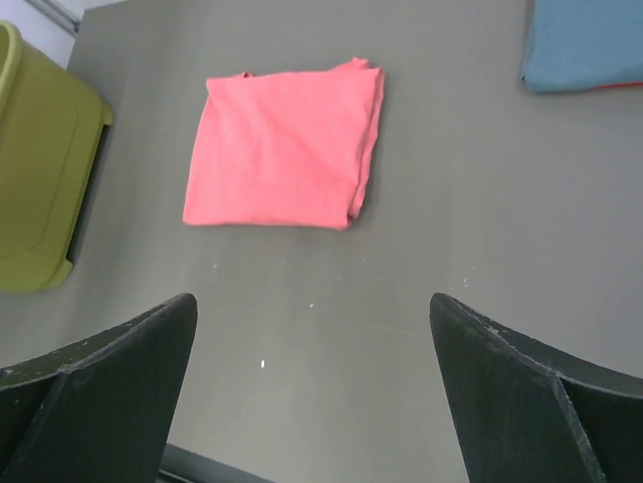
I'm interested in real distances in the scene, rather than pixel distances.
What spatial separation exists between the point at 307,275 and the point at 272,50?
1.107ft

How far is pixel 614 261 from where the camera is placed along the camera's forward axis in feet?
1.161

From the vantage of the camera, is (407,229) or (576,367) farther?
(407,229)

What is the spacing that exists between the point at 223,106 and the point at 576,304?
1.586 ft

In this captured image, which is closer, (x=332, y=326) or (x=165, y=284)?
(x=332, y=326)

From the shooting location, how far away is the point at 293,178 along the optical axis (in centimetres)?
48.5

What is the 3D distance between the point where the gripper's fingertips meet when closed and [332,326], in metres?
0.299

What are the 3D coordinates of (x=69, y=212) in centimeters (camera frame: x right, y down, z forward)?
(-39.1, -5.0, 60.6)

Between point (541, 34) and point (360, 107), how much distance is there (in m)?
0.195

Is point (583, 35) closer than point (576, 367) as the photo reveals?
No

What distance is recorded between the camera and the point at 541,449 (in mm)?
75

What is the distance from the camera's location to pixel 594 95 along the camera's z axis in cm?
39.2

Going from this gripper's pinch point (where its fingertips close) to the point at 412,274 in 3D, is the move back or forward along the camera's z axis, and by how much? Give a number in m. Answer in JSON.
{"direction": "forward", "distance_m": 0.270}

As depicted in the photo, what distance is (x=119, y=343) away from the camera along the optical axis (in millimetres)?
91

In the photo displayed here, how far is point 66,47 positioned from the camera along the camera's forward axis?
2.670 feet

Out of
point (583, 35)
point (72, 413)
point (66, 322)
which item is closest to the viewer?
point (72, 413)

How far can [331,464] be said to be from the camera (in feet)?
1.335

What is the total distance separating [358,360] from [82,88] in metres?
0.594

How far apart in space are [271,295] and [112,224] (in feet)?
1.023

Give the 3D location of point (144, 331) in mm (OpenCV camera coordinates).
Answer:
(-47, 23, 103)

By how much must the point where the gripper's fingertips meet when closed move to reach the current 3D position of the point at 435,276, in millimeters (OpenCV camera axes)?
(123, 12, 261)

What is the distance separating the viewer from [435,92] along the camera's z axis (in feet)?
1.501

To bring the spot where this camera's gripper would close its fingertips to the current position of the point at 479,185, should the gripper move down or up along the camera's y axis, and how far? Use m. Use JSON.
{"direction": "up", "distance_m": 0.083}

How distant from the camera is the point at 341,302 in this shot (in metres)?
0.442

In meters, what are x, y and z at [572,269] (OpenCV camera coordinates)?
(0.235, 0.023, 0.365)

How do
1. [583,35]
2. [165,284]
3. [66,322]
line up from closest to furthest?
[583,35] → [165,284] → [66,322]

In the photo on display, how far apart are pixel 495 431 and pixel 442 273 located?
0.325 meters
